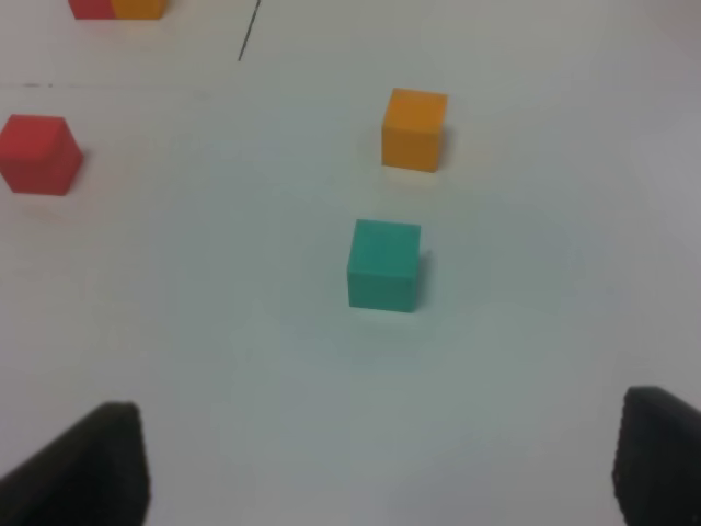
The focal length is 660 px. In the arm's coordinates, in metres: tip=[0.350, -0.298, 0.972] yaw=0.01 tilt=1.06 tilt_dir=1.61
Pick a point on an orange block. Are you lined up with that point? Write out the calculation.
Orange block: at (415, 128)
Spot straight below the gripper: below the picture
Gap right in the picture ≈ 0.035 m
Gap up in the picture ≈ 0.308 m
Picture right, in the arm's axes = (cos(yaw), sin(yaw)) = (cos(0.01), sin(0.01)) = (1.000, 0.010)
Picture up, in the arm's axes = (-sin(yaw), cos(yaw)) = (-0.010, 1.000)
Move = gap right × picture right + gap up × picture up = 0.035 × (1.000, 0.010) + 0.308 × (-0.010, 1.000) = (0.032, 0.308) m
New position = tip + move = (0.350, -0.298) + (0.032, 0.308) = (0.382, 0.010) m
Length of the move = √(0.032² + 0.308²) = 0.310 m
Lined up (within 0.02 m)? 0.310 ≥ 0.02, so no
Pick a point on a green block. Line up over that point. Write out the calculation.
Green block: at (385, 266)
Spot straight below the gripper: below the picture
Gap right in the picture ≈ 0.009 m
Gap up in the picture ≈ 0.191 m
Picture right, in the arm's axes = (cos(yaw), sin(yaw)) = (cos(0.01), sin(0.01)) = (1.000, 0.010)
Picture up, in the arm's axes = (-sin(yaw), cos(yaw)) = (-0.010, 1.000)
Move = gap right × picture right + gap up × picture up = 0.009 × (1.000, 0.010) + 0.191 × (-0.010, 1.000) = (0.007, 0.191) m
New position = tip + move = (0.350, -0.298) + (0.007, 0.191) = (0.357, -0.107) m
Length of the move = √(0.007² + 0.191²) = 0.191 m
Lined up already (within 0.02 m)? 0.191 ≥ 0.02, so no
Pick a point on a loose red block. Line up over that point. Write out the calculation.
Loose red block: at (41, 155)
Spot straight below the gripper: below the picture
Gap right in the picture ≈ -0.220 m
Gap up in the picture ≈ 0.293 m
Picture right, in the arm's axes = (cos(yaw), sin(yaw)) = (cos(0.01), sin(0.01)) = (1.000, 0.010)
Picture up, in the arm's axes = (-sin(yaw), cos(yaw)) = (-0.010, 1.000)
Move = gap right × picture right + gap up × picture up = -0.220 × (1.000, 0.010) + 0.293 × (-0.010, 1.000) = (-0.223, 0.291) m
New position = tip + move = (0.350, -0.298) + (-0.223, 0.291) = (0.127, -0.007) m
Length of the move = √((-0.223)² + 0.291²) = 0.367 m
Lined up already (within 0.02 m)? 0.367 ≥ 0.02, so no
